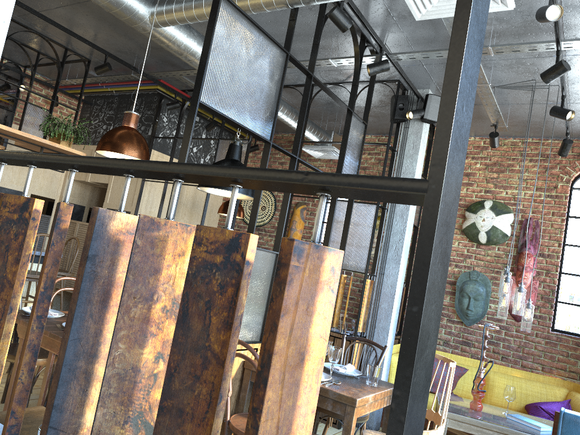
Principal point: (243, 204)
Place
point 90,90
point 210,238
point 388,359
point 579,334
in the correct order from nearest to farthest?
1. point 210,238
2. point 388,359
3. point 579,334
4. point 90,90

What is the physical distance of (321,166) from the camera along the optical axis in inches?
281

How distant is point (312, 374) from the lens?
394mm

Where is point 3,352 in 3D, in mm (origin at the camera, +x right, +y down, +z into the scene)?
(-294, 181, 613)

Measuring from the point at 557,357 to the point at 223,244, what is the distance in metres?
5.96

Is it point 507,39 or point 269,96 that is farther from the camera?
point 507,39

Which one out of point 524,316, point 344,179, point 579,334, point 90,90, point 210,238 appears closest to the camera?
point 344,179

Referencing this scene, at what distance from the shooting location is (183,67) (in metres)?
5.68

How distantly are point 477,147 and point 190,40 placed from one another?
12.6ft

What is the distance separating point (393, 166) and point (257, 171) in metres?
4.81

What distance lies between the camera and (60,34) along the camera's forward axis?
5.43m

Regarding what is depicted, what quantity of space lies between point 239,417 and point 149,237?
8.72 feet

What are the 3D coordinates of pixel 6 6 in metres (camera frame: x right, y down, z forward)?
(-0.38, -0.32, 0.81)

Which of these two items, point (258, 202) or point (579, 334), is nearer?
point (258, 202)

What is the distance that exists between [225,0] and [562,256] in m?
4.76

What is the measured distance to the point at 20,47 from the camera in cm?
610

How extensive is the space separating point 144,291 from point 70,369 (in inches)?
4.6

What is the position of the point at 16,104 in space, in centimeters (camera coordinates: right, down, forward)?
(-309, -137, 682)

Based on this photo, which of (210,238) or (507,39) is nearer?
(210,238)

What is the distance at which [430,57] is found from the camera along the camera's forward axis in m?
3.96

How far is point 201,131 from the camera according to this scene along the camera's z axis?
295 inches

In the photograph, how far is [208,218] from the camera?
7.80 meters

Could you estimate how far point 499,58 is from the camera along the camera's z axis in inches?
159
